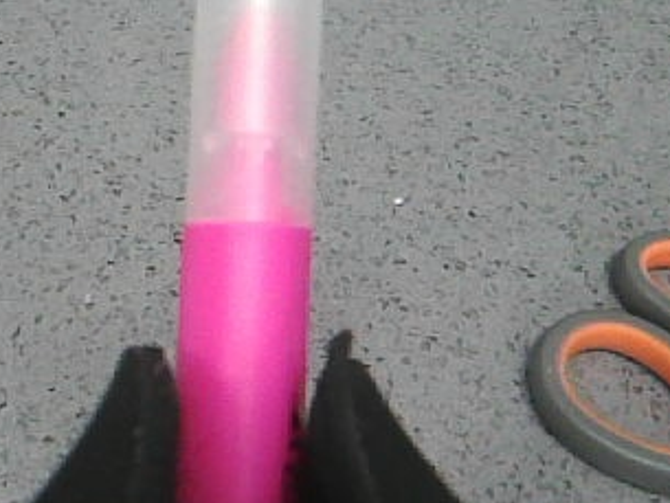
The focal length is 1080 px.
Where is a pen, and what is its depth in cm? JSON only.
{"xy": [242, 302], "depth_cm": 11.0}
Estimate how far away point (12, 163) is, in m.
0.310
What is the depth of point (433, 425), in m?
0.259
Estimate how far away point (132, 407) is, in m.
0.098
